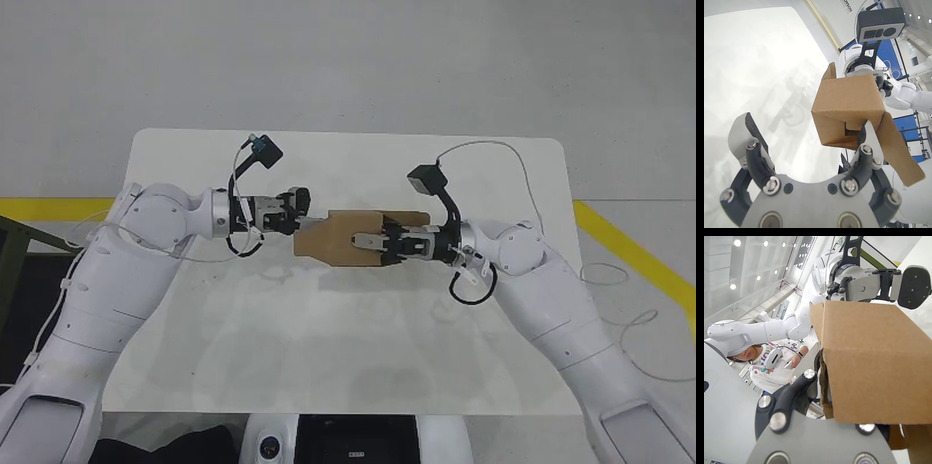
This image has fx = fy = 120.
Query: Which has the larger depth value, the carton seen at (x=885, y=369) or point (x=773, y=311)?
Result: point (x=773, y=311)
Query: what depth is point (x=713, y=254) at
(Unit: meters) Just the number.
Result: 3.28
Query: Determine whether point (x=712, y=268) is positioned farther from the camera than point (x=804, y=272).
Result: no
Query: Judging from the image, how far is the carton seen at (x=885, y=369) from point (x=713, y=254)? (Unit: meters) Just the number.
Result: 5.46
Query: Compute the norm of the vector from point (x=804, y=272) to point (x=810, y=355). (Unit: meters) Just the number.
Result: 6.79
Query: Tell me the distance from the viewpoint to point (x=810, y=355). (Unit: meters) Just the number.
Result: 0.11
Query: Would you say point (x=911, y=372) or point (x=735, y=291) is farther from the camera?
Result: point (x=735, y=291)
